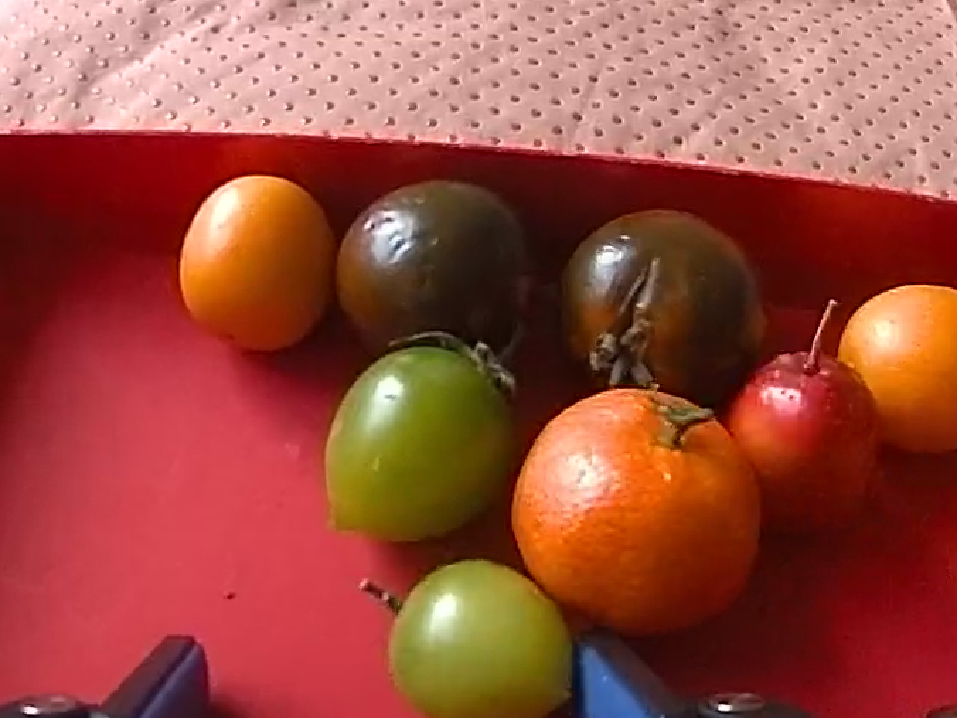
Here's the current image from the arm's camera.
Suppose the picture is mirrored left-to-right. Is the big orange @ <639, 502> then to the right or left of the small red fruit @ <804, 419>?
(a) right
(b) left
a
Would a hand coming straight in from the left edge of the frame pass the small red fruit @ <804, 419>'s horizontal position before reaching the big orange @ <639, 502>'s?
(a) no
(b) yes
a
